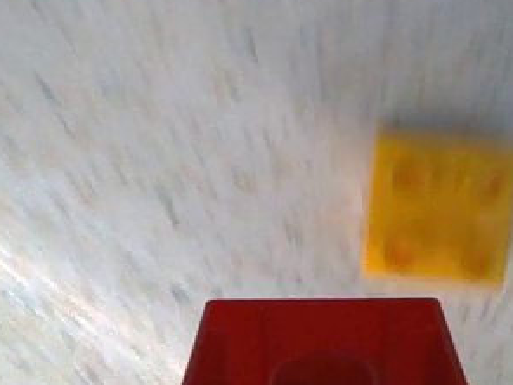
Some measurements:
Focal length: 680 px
Q1. To grasp the yellow-orange lego at pixel <442, 189>, what opening width is needed?
(A) 3.0 cm
(B) 1.5 cm
A1. (A) 3.0 cm

Q2. How far does the camera sit from the yellow-orange lego at pixel <442, 189>?
(A) 30.4 cm
(B) 6.8 cm
(C) 14.4 cm
A2. (C) 14.4 cm

